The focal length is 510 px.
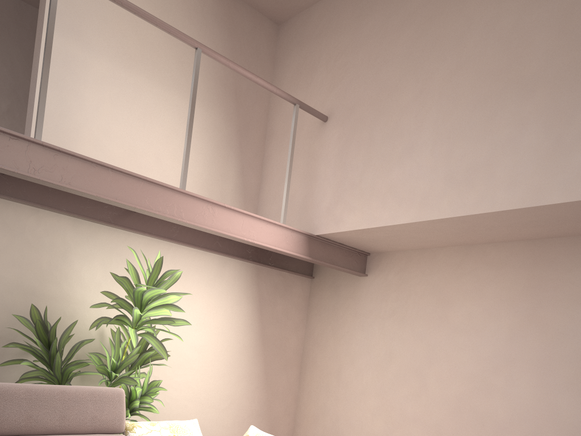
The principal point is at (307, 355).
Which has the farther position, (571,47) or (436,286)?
(436,286)

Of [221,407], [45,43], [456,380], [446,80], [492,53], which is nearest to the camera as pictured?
[45,43]

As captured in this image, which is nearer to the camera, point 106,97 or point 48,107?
point 48,107

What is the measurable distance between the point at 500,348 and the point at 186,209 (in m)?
2.37

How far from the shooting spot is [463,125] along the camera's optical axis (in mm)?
3246

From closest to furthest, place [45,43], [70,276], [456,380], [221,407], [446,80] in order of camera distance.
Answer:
[45,43], [446,80], [70,276], [456,380], [221,407]

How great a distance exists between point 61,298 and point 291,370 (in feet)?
7.33

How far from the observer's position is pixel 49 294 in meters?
3.50

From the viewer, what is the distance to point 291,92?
454cm

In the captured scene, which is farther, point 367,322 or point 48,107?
point 367,322

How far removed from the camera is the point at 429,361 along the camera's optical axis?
407cm

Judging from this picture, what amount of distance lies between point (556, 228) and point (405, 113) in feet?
4.29

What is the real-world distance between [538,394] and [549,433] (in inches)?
10.3

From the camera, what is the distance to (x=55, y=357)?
3.03 meters

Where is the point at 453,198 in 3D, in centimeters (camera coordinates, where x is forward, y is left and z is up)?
(326, -92, 99)

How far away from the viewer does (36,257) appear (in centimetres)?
343

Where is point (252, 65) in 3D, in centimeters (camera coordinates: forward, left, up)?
(459, 49, 259)

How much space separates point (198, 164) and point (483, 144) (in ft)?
7.63

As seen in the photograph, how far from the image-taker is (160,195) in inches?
128

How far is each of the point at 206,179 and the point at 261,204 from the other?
571mm

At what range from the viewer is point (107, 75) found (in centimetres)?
375

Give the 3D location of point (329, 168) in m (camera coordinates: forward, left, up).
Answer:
(4.10, -0.18, 1.49)

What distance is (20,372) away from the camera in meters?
3.42
